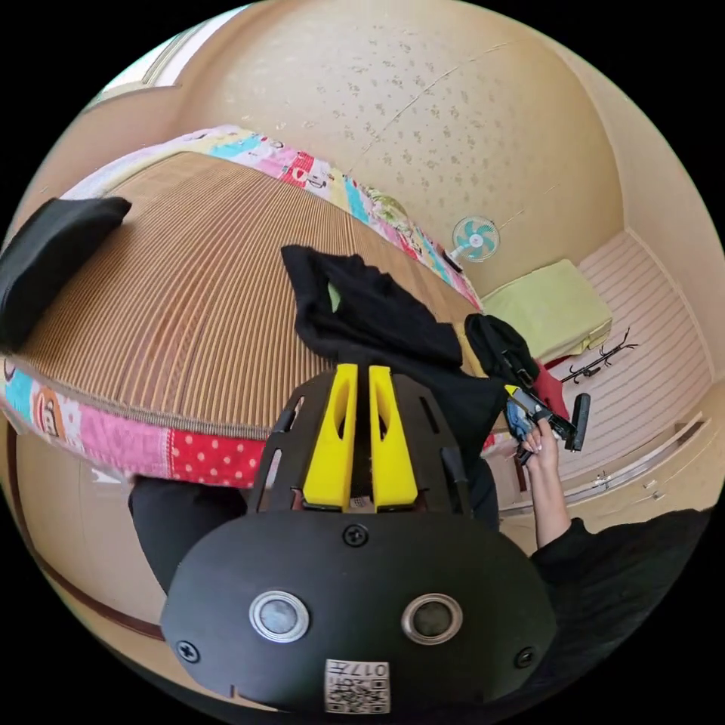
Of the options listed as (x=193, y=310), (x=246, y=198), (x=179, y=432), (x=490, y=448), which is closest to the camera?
(x=179, y=432)

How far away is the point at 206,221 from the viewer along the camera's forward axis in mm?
353

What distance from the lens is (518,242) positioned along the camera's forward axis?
6.076ft

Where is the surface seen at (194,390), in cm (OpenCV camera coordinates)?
(-22.9, 2.6, 23.3)

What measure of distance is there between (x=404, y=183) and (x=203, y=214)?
1746mm

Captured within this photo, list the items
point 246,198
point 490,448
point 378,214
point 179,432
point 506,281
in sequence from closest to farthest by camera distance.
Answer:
point 179,432
point 246,198
point 490,448
point 378,214
point 506,281

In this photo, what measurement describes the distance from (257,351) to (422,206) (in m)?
2.062

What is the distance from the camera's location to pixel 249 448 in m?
0.255

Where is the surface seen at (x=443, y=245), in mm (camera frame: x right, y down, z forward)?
(833, -1335, 1955)

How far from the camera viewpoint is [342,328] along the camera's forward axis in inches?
16.26

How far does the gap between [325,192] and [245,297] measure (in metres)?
0.915

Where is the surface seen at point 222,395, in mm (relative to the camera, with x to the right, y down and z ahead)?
(-196, 32, 255)

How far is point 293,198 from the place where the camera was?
2.072ft

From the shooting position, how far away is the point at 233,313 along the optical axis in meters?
0.319

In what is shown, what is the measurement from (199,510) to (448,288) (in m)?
1.514

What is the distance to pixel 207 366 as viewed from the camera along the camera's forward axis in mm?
257

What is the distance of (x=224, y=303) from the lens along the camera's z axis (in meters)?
0.314

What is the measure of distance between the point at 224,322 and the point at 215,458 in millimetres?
209

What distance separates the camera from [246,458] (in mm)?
252

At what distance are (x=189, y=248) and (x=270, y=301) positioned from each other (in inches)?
8.73

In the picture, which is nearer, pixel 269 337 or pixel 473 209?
pixel 269 337

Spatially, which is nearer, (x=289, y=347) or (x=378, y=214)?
(x=289, y=347)

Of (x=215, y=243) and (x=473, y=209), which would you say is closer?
(x=215, y=243)
